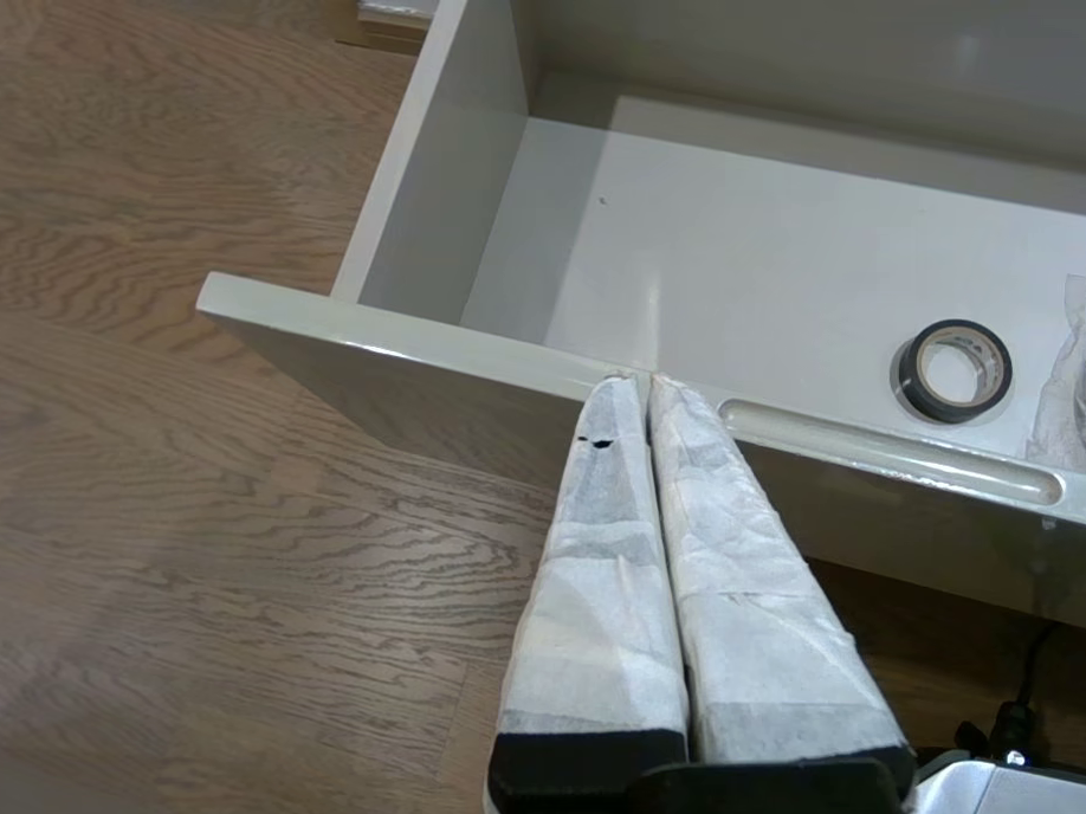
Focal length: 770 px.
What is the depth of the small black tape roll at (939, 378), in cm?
47.7
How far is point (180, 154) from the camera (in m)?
1.085
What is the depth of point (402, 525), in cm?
91.0
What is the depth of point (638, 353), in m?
0.521
